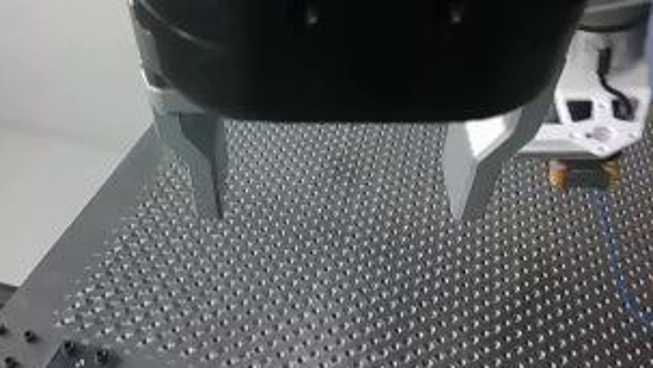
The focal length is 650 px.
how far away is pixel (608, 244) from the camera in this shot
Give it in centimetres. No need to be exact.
It's 76 centimetres away.

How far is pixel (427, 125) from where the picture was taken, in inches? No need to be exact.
About 37 inches from the camera.

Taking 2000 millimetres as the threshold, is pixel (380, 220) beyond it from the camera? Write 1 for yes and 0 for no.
0

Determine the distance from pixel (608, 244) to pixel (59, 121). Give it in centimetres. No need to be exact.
182 centimetres or so.

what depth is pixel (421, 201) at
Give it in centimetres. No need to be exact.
Depth: 79 centimetres.

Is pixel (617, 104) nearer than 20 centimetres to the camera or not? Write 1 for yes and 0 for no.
0

